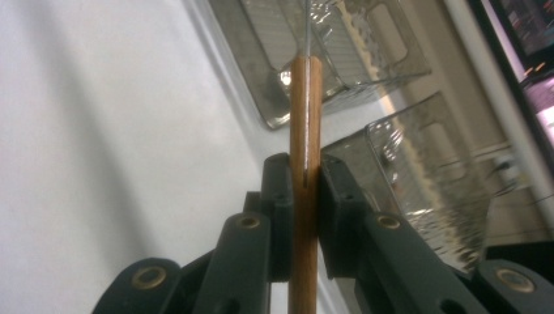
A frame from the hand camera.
Query: depth from camera for the handle located at (x=305, y=118)
Result: Approximately 3.4 inches
Query: Between the handle located at (x=305, y=118) and the point at (x=102, y=255), what's the distance?
Result: Approximately 4.5 inches
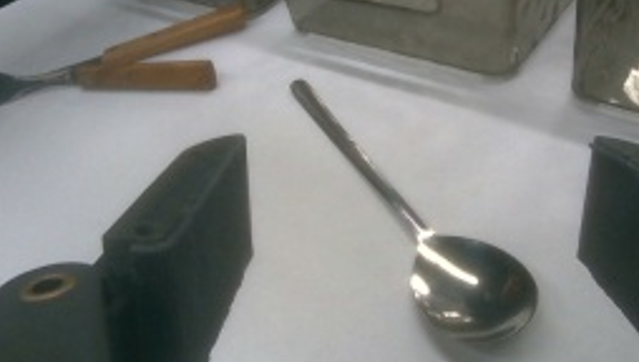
Query: depth from camera for the fork located at (x=23, y=84)
Result: Approximately 14.4 inches
Query: Between the steel spoon located at (x=476, y=287) and the fork located at (x=23, y=84), what's the distance?
Result: Approximately 12.8 inches
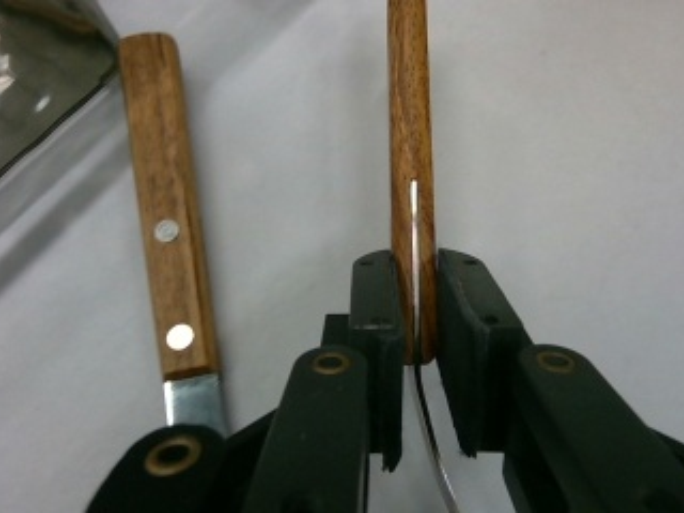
Query: depth from camera for the fork located at (x=413, y=161)
Result: Approximately 3.7 inches
Query: Between the point at (x=193, y=195) and the point at (x=244, y=420), what's the distance?
Result: Approximately 2.4 inches
